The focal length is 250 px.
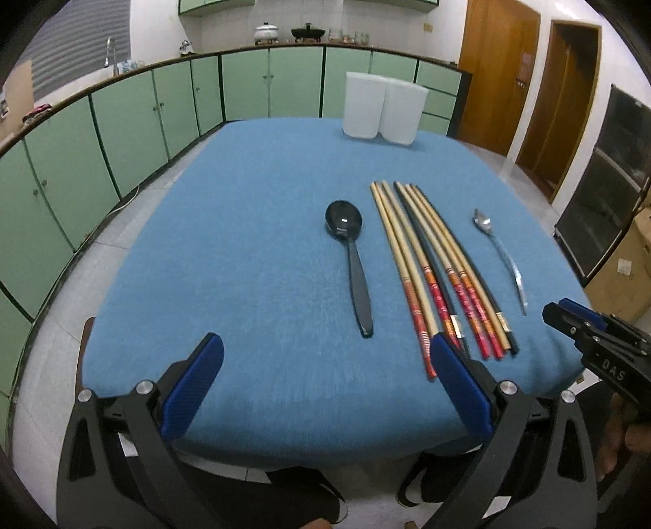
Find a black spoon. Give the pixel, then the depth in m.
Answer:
(351, 260), 0.210 m

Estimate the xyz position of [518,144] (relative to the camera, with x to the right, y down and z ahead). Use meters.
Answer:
(2.207, -1.409, 1.991)

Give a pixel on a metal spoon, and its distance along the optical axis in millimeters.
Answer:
(482, 221), 266 millimeters

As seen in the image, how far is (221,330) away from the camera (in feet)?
0.540

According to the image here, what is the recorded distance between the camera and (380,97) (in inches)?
14.37

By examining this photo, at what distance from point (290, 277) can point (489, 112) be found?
2.998 metres

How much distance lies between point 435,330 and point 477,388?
10.5 cm

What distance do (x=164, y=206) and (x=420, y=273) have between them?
303mm

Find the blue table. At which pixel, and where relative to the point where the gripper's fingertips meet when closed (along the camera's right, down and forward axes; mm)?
(252,252), offset (-66, -48, 86)

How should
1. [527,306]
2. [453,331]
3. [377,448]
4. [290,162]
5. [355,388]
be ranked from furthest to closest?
[290,162]
[527,306]
[453,331]
[355,388]
[377,448]

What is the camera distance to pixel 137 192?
1193mm

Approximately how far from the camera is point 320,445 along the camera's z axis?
0.120m

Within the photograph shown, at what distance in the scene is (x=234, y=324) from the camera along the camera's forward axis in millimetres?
169

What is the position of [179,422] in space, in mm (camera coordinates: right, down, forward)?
(-52, 54, 64)

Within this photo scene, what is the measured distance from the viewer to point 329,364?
155 mm

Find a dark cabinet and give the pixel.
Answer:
(602, 183)

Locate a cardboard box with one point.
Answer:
(627, 264)

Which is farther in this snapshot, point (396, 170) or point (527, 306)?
point (396, 170)

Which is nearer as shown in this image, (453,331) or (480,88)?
(453,331)

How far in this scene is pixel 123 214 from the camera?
1.050 metres

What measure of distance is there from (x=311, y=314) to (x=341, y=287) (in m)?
0.035

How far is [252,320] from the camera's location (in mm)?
173
